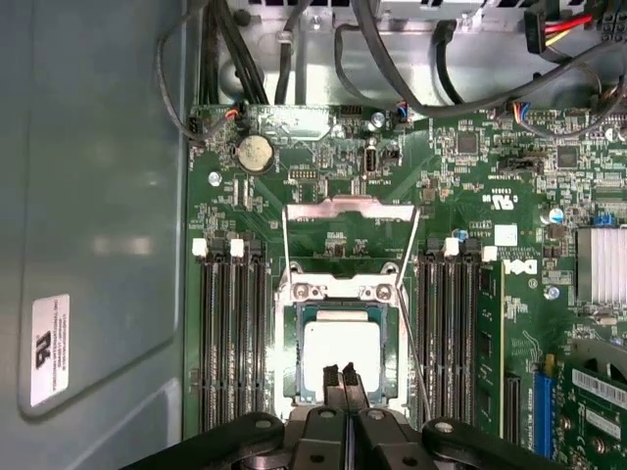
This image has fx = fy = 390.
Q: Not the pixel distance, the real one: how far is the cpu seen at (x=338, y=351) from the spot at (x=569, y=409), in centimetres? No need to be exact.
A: Approximately 12 cm.
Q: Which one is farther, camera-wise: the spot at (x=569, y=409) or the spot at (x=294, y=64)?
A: The spot at (x=294, y=64) is more distant.
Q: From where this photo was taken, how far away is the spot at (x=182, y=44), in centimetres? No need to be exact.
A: Its depth is about 21 cm.
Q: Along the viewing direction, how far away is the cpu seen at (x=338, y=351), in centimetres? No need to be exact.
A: It's roughly 21 cm from the lens.
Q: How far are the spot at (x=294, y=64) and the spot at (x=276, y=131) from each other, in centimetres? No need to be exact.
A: Estimated: 5 cm.
